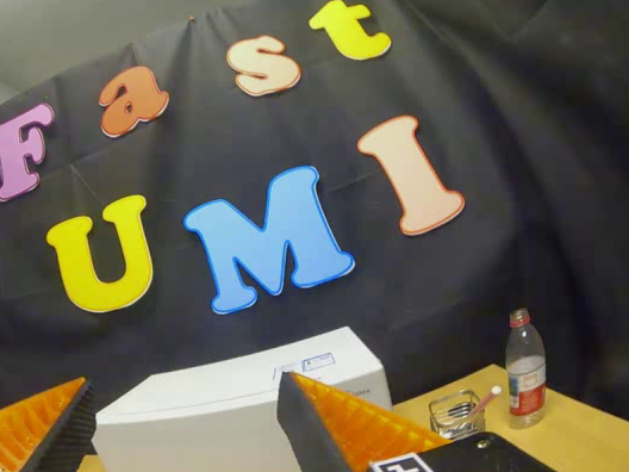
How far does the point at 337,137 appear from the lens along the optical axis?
93.7 centimetres

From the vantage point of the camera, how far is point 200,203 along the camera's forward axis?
918mm

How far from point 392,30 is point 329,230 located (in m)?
0.733

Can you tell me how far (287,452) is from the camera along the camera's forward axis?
15.91 inches

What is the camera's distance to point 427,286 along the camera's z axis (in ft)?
2.686

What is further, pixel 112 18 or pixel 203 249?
pixel 112 18

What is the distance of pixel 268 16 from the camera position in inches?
43.65

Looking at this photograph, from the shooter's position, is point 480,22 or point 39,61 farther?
point 39,61

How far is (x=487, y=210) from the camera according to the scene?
83.1 cm

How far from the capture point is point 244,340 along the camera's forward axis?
2.762 ft

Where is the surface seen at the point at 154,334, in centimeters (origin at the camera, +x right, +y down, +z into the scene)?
(-37.1, 27.7, 85.3)

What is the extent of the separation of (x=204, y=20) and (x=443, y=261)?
44.31 inches

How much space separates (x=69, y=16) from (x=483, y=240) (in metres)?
2.795

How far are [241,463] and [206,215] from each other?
0.660 meters

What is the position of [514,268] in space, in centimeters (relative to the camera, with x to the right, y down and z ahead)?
(46.0, 8.3, 79.9)

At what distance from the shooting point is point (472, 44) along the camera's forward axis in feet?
2.929

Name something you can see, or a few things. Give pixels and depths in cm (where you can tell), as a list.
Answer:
- red label (525, 372)
- white microwave (223, 438): 40.1 cm
